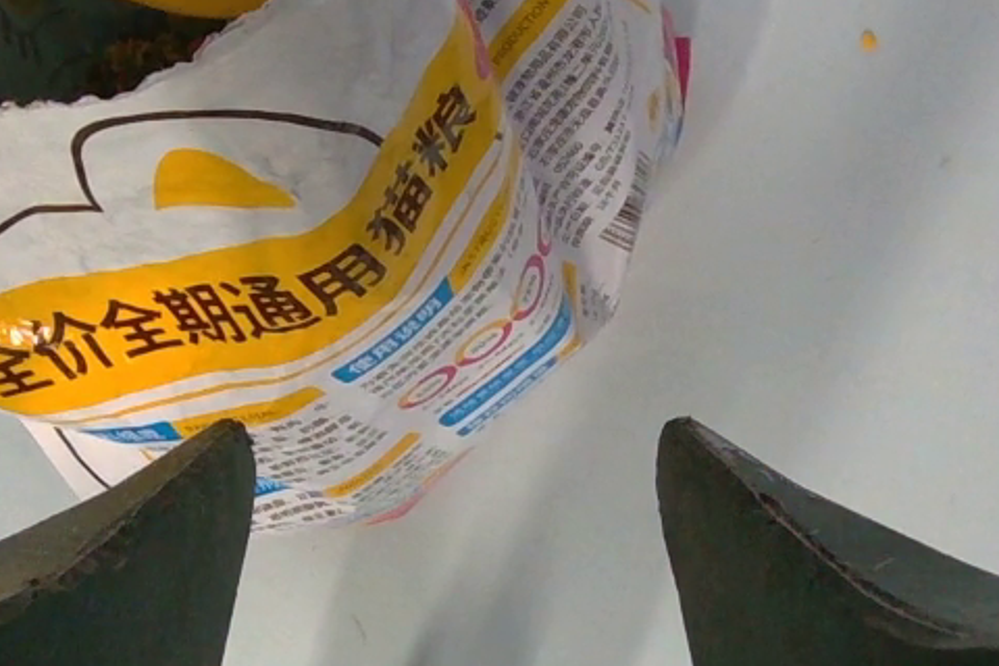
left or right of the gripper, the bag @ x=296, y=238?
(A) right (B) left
B
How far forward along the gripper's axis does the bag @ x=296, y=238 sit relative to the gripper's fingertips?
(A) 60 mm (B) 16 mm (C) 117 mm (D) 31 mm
D
